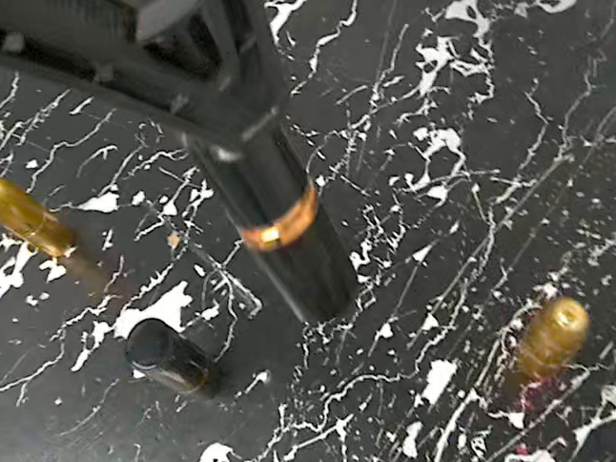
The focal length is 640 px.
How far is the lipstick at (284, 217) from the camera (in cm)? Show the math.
True size ≈ 1.8 cm
Opposite edges: (243, 241), (318, 198)
Size in pixels = √((318 − 243)² + (241 − 198)²) = 86 px
Depth = focal length × true size / size in pixels = 640 × 1.8 / 86 = 13.4 cm
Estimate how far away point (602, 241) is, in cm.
31.3
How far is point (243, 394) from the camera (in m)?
0.310
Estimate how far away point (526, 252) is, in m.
0.317
